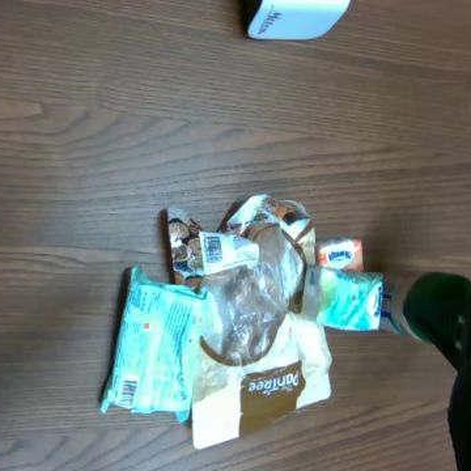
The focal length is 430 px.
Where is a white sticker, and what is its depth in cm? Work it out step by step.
Pixel: (230, 250)
Endpoints: (202, 253), (258, 247)
Size in pixels = √((258 − 202)² + (253 − 247)²) = 56 px
Real size ≈ 5.0 cm
Depth = focal length × real size ÷ size in pixels = 430 × 5.0 ÷ 56 = 38.4 cm
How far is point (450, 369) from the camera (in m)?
0.483
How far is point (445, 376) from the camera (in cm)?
48.1
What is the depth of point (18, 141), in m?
0.356
